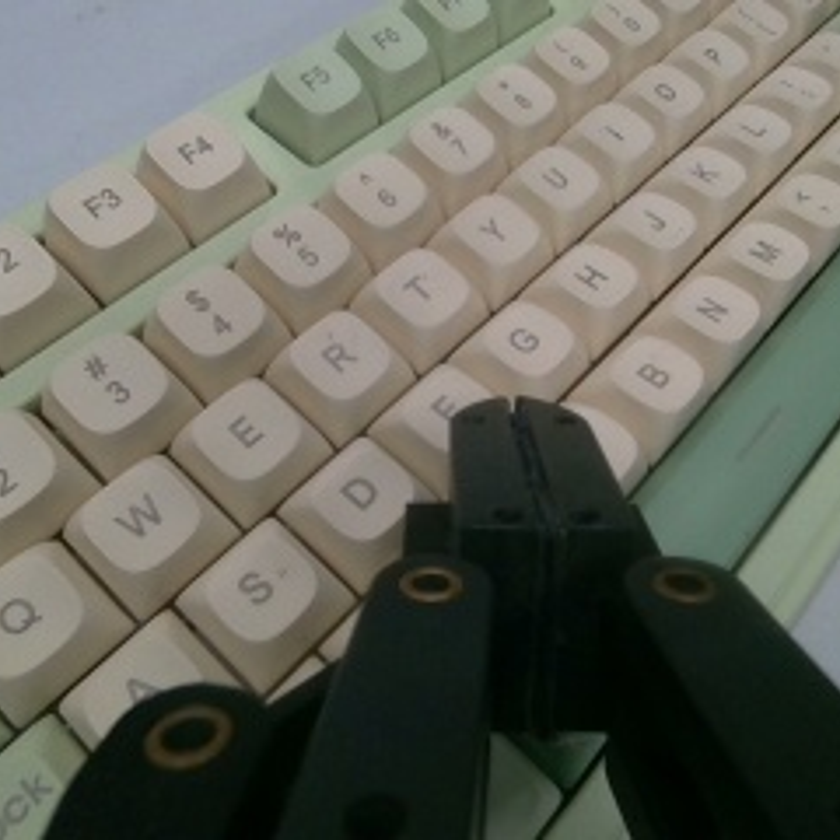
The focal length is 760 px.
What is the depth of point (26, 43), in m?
0.20
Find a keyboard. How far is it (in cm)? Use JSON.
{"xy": [575, 201], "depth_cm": 14.1}
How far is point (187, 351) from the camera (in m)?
0.12
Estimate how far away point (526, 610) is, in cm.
7.4
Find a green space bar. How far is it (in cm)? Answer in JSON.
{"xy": [715, 488], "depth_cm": 11.5}
